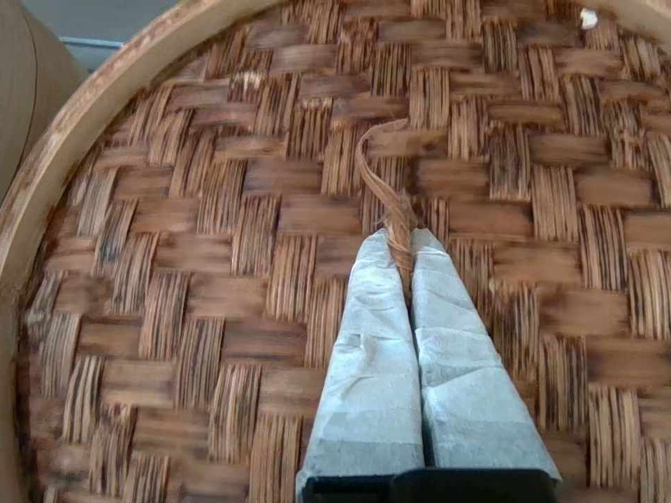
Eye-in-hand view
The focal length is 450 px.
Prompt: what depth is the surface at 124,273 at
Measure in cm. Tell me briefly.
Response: Relative to the camera, the surface at 124,273 sits at a depth of 16.1 centimeters.

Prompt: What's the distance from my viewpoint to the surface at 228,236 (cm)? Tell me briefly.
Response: Relative to the camera, the surface at 228,236 sits at a depth of 15.6 centimeters.

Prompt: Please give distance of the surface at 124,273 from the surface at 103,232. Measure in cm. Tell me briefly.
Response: The real-world distance between the surface at 124,273 and the surface at 103,232 is approximately 2.1 centimeters.

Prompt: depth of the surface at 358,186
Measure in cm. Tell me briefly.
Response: In this image, the depth of the surface at 358,186 is roughly 15.3 centimeters.

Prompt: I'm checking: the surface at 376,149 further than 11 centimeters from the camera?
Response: yes

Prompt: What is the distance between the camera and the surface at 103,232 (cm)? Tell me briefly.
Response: The estimated depth of the surface at 103,232 from the camera is 17.0 centimeters.

